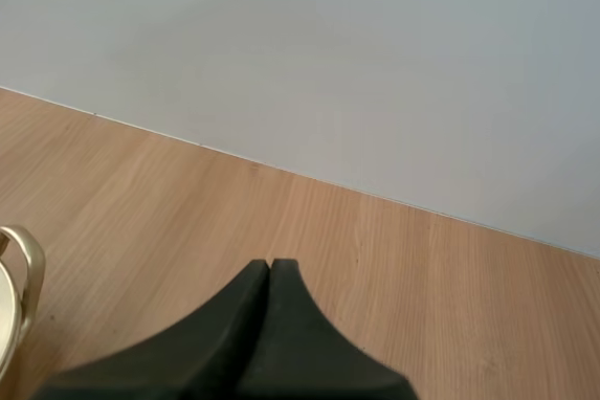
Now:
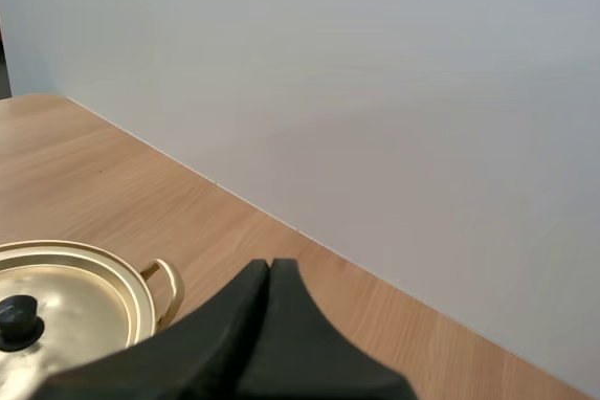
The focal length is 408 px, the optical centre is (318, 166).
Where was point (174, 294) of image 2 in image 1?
[29, 263]
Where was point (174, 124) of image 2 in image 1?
[18, 55]
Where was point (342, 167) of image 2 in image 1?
[222, 65]
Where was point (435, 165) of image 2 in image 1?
[319, 42]
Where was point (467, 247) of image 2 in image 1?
[374, 124]
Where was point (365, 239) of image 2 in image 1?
[271, 138]
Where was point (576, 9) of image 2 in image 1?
out of view
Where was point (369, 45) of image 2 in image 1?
out of view
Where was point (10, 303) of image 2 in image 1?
out of view
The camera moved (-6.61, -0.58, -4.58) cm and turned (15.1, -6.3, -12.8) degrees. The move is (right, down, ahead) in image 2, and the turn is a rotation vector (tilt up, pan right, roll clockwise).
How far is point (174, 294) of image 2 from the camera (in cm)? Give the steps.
Same point in image 1: (29, 263)
Lens distortion: small
Without the rotation = (29, 263) rotated by (-15.1, 6.3, 12.8) degrees = (47, 309)
Disparity in x = 47 - 174 = -127 px
Pixels from centre = 47 - 318 = -271 px
Depth = (focal length * move right - pixels from centre * move ahead) / disparity = (408 * (-6.61) - (-271) * (-4.58)) / (-127) = (-2696.88 - 1241.18) / (-127) = -3938.06 / (-127) = 31.0 cm
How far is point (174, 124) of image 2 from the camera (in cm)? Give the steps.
Same point in image 1: (18, 55)
Lens distortion: small
Without the rotation = (18, 55) rotated by (-15.1, 6.3, 12.8) degrees = (111, 117)
Disparity in x = 111 - 174 = -63 px
Pixels from centre = 111 - 318 = -207 px
Depth = (focal length * move right - pixels from centre * move ahead) / disparity = (408 * (-6.61) - (-207) * (-4.58)) / (-63) = (-2696.88 - 948.06) / (-63) = -3644.94 / (-63) = 57.9 cm
